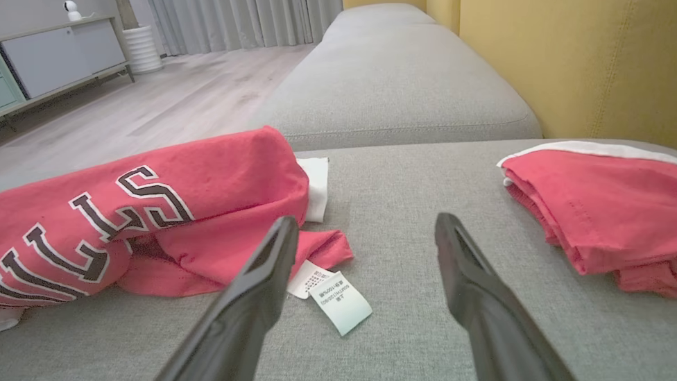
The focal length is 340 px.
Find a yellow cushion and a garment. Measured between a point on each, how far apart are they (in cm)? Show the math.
Yellow cushion: at (634, 19), depth ≈ 43.7 cm
Garment: at (150, 223), depth ≈ 21.9 cm
Offset in the image plane ≈ 56.0 cm
Depth offset = 43.7 - 21.9 = 21.8 cm
Straight-line distance = √(offset in the image plane² + depth offset²) = √(56.0² + 21.8²) = 60.1 cm
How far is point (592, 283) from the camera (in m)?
0.216
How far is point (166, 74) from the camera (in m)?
2.838
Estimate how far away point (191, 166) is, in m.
0.240
